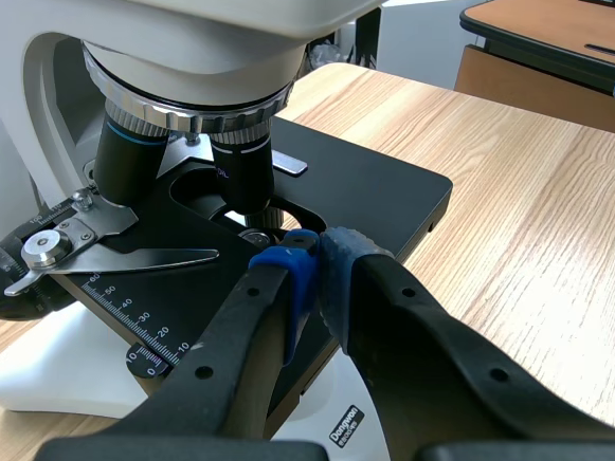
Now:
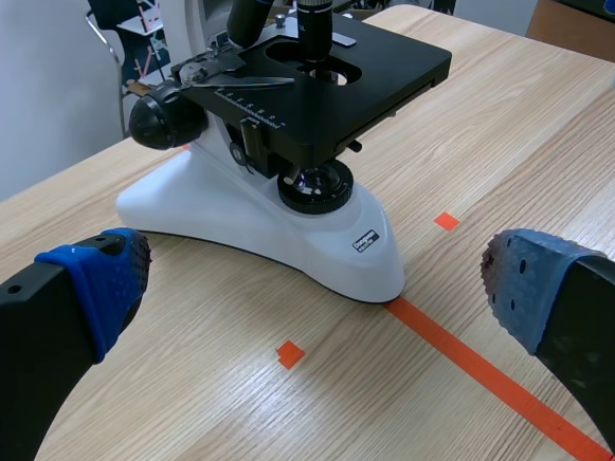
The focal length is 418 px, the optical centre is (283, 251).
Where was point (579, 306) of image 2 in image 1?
on the gripper
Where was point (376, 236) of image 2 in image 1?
[360, 414]
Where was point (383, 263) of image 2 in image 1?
[375, 456]
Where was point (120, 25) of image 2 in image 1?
hidden
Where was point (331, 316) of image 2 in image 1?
out of view
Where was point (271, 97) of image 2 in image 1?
[178, 295]
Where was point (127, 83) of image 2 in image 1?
hidden
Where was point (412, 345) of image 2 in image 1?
out of view
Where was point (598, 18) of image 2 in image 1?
[524, 68]
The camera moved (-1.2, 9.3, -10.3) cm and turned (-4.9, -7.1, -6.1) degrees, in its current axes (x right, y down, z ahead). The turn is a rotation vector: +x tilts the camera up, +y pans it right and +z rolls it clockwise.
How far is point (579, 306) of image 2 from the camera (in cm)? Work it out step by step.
Same point in image 1: it moves with the camera, so can't triangulate
Depth ~ 8.2 cm
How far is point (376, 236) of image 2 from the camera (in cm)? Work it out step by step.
Same point in image 1: (360, 414)
Lens distortion: small
With the camera's turn undone = (360, 414) rotated by (4.9, 7.1, 6.1) degrees = (396, 388)
Parallax in y = 388 - 236 = 152 px
Pixels from centre = 388 - 251 = 137 px
Depth = (focal length * move down - pixels from centre * move ahead) / parallax = (418 * 9.3 - 137 * (-10.3)) / 152 = (3887.4 - (-1411.1)) / 152 = 5298.5 / 152 = 34.9 cm
